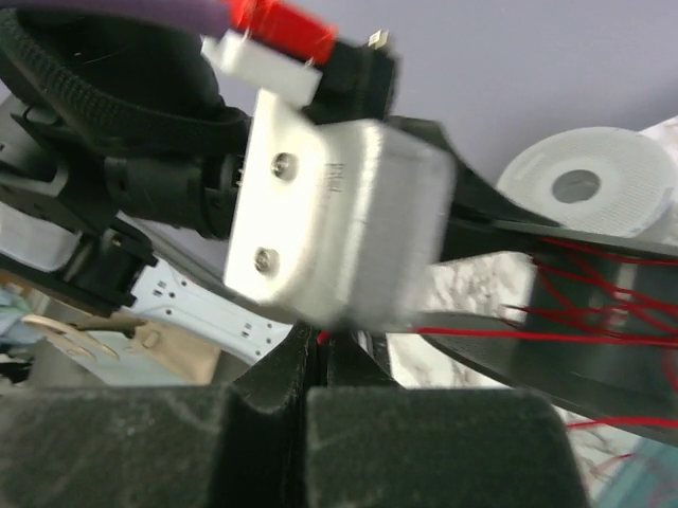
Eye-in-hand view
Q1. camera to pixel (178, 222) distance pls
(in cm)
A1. 18.5 centimetres.

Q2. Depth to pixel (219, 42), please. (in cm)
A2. 7.3 centimetres.

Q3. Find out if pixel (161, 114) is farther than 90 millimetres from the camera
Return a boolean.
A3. True

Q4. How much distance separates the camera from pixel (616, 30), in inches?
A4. 20.4 inches.

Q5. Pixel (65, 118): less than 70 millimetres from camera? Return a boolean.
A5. False

